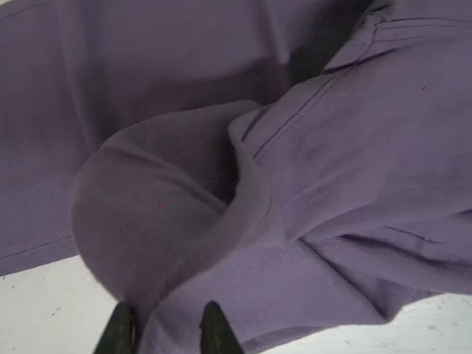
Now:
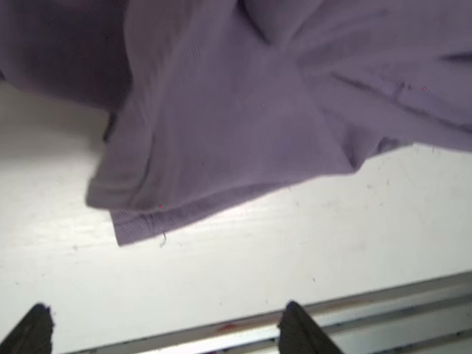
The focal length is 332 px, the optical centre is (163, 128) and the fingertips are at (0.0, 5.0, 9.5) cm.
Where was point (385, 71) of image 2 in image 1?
[399, 227]
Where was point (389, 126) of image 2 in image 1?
[418, 279]
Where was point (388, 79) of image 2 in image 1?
[407, 232]
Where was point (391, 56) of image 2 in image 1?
[395, 219]
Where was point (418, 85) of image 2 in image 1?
[439, 240]
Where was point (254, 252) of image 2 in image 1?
out of view
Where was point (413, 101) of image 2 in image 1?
[442, 253]
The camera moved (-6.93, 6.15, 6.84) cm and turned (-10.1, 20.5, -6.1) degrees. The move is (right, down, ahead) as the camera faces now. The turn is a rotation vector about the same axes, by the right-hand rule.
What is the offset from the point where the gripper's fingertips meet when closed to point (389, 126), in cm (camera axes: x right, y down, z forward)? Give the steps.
In image 1: (418, 279)
Lens distortion: small
With the camera's turn undone = (418, 279) rotated by (10.1, -20.5, 6.1) degrees = (246, 210)
Disparity in x = 246 - 389 = -143 px
Pixels from centre = 246 - 163 = 83 px
Depth = (focal length * move right - pixels from centre * move ahead) / disparity = (332 * (-6.93) - 83 * 6.84) / (-143) = (-2300.76 - 567.72) / (-143) = -2868.48 / (-143) = 20.1 cm
Right of the camera = (x - centre x) * depth / focal length = (389 - 163) * 20.1 / 332 = 13.7 cm
Down from the camera = (y - centre y) * depth / focal length = (126 - 128) * 20.1 / 332 = -0.1 cm
Offset = (right, down, depth) - fingertips = (13.7, -0.1, 20.1) - (0.0, 5.0, 9.5) = (13.7, -5.1, 10.6) cm
Would the fingertips close on that exact spot? no
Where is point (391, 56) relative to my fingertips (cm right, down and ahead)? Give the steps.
In image 1: (395, 219)
Lens distortion: small
With the camera's turn undone = (395, 219) rotated by (10.1, -20.5, 6.1) degrees = (238, 163)
Disparity in x = 238 - 391 = -153 px
Pixels from centre = 238 - 163 = 75 px
Depth = (focal length * move right - pixels from centre * move ahead) / disparity = (332 * (-6.93) - 75 * 6.84) / (-153) = (-2300.76 - 513) / (-153) = -2813.76 / (-153) = 18.4 cm
Right of the camera ≈ 12.7 cm
Down from the camera ≈ -3.7 cm
Offset = (right, down, depth) - fingertips = (12.7, -3.7, 18.4) - (0.0, 5.0, 9.5) = (12.7, -8.7, 8.9) cm
Would the fingertips close on that exact spot? no
